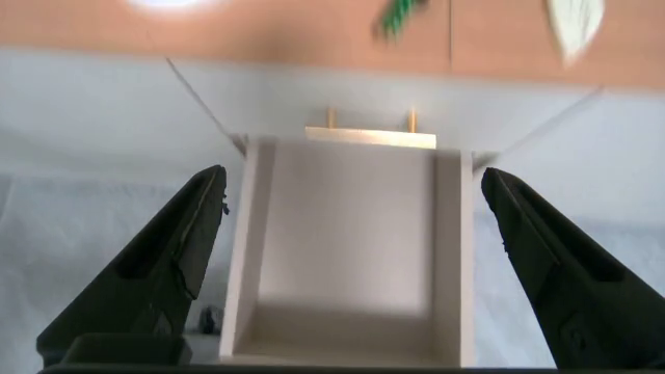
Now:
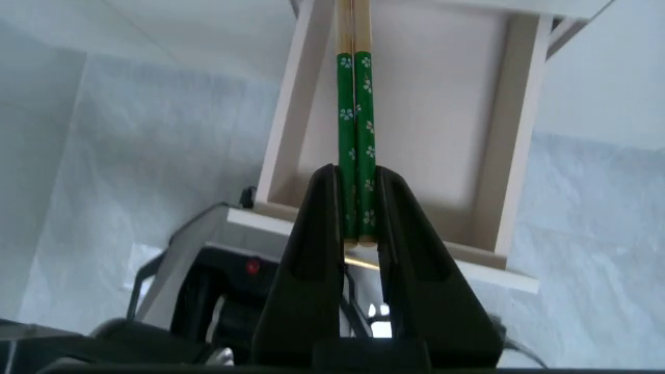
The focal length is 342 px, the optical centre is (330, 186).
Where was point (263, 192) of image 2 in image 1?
[228, 337]
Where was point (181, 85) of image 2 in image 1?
[123, 195]
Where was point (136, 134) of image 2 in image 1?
[75, 252]
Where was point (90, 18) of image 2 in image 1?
[21, 159]
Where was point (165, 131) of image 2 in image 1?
[109, 244]
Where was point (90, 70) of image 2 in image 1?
[18, 189]
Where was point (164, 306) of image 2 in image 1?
out of view
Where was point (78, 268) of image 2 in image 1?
out of view
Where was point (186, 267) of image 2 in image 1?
out of view
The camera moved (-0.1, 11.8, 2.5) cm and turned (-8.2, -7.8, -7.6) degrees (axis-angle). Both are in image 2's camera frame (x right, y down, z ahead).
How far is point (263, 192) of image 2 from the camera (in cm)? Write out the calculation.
In image 1: (228, 337)
Lens distortion: small
Without the rotation = (228, 337) rotated by (8.2, 7.8, 7.6) degrees = (266, 267)
Parallax in y = 267 - 192 = 75 px
Pixels from centre = 267 - 186 = 81 px
Depth = (focal length * move down - pixels from centre * move ahead) / parallax = (342 * 11.8 - 81 * 2.5) / 75 = (4035.6 - 202.5) / 75 = 3833.1 / 75 = 51.1 cm
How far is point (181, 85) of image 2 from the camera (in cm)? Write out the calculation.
In image 1: (123, 195)
Lens distortion: small
Without the rotation = (123, 195) rotated by (8.2, 7.8, 7.6) degrees = (184, 124)
Parallax in y = 124 - 85 = 39 px
Pixels from centre = 124 - 186 = -62 px
Depth = (focal length * move down - pixels from centre * move ahead) / parallax = (342 * 11.8 - (-62) * 2.5) / 39 = (4035.6 - (-155)) / 39 = 4190.6 / 39 = 107.5 cm
